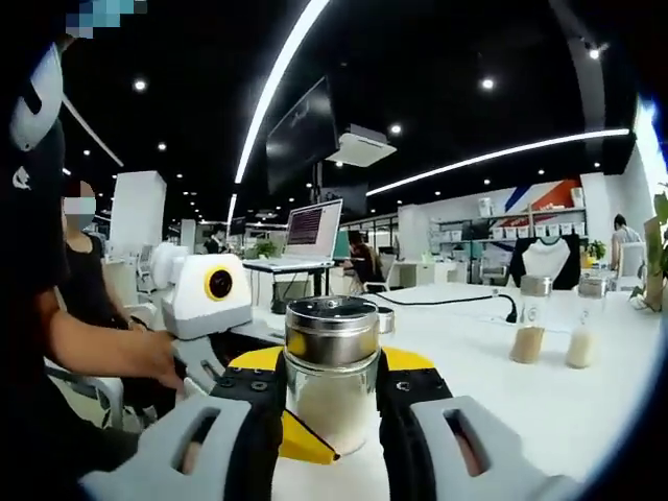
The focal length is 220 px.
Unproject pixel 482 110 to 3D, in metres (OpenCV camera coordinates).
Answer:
(2.140, -2.000, 2.098)

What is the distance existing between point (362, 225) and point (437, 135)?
343.9 cm

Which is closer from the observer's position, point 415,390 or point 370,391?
point 415,390

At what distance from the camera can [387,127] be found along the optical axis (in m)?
3.051

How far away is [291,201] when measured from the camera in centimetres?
555.8

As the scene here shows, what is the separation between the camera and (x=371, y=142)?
2876 mm

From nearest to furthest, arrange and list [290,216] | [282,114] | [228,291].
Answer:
[228,291] → [290,216] → [282,114]

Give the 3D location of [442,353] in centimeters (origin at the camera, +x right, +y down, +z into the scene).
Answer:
(16.9, 15.8, 28.3)

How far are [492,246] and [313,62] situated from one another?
4.907 metres

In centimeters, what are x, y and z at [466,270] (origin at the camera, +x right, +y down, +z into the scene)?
(246.8, 37.4, 352.6)

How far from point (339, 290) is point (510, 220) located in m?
4.278

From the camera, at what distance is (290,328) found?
91 millimetres

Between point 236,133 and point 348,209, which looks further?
point 236,133

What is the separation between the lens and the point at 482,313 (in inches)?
18.15

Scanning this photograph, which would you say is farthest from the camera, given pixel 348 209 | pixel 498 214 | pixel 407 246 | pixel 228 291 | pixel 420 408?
pixel 407 246

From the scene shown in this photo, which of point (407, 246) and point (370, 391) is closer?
point (370, 391)

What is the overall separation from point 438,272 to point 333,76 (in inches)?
125.86

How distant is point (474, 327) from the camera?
373 mm

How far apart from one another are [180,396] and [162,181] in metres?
5.510

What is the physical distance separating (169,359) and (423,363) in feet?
0.603

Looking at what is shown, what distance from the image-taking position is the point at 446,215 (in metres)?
5.044

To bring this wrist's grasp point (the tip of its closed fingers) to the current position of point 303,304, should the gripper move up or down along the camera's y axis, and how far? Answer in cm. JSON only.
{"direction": "up", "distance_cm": 3.1}

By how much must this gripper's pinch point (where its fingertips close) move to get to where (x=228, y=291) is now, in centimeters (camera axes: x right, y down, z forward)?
(-9.2, -2.4, 2.8)

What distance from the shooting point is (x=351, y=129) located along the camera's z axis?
271.6cm

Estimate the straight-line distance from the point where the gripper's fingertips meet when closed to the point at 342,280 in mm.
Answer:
2176

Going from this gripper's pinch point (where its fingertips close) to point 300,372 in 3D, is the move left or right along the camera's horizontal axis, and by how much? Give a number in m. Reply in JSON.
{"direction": "left", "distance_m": 0.025}

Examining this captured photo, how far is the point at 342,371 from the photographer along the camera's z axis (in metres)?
0.082
